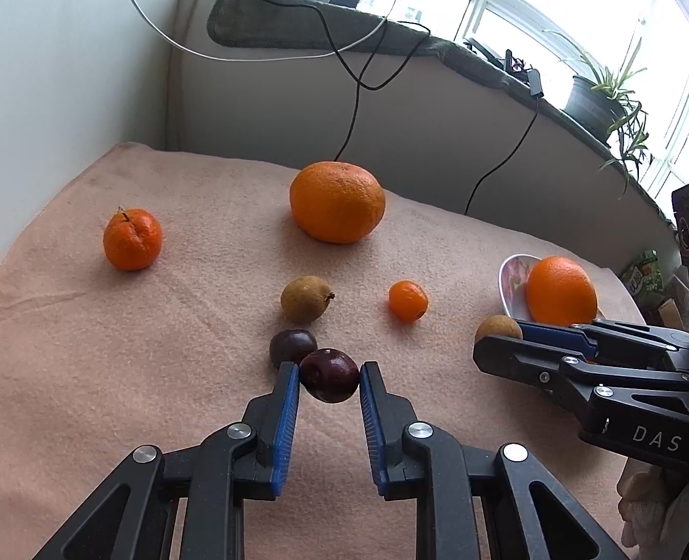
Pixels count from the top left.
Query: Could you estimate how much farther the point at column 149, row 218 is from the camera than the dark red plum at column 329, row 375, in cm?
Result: 5.6cm.
